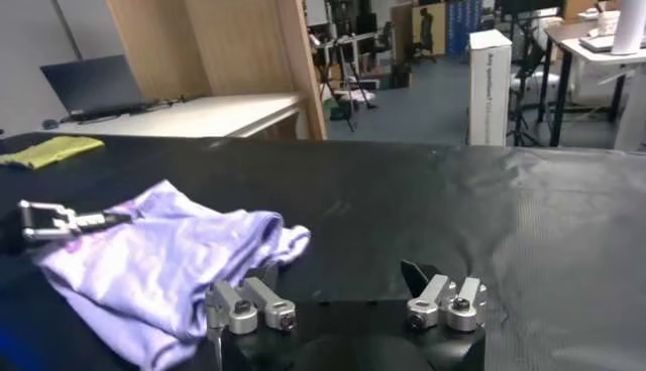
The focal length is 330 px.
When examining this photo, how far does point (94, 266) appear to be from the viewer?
0.333m

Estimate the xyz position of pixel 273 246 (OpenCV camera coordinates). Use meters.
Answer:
(-0.056, 0.060, 0.358)

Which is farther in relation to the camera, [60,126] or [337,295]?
[60,126]

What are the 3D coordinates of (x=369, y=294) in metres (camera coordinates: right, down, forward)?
(0.042, 0.098, 0.314)

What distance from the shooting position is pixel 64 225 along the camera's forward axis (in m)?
0.346

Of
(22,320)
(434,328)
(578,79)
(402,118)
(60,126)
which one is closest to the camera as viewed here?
(434,328)

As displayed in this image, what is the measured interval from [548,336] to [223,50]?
6.014ft

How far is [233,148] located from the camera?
792 mm

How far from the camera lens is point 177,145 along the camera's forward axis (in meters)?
0.908

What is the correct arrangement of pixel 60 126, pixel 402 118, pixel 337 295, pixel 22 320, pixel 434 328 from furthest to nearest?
1. pixel 402 118
2. pixel 60 126
3. pixel 22 320
4. pixel 337 295
5. pixel 434 328

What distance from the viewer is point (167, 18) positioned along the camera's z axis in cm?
190.8

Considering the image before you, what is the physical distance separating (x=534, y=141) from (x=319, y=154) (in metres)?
2.213

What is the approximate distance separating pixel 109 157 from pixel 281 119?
58.5 centimetres

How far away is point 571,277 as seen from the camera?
0.962 ft

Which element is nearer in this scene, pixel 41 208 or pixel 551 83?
pixel 41 208

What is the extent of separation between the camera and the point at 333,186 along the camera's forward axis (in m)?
0.530

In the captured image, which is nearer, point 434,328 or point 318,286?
point 434,328

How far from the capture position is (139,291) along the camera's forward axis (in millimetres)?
303

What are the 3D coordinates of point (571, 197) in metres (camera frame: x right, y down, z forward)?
(0.299, 0.007, 0.399)

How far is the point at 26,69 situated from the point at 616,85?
16.172 ft

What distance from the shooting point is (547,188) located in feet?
1.395

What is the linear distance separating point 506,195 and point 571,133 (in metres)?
2.677

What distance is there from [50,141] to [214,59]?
87.9 centimetres
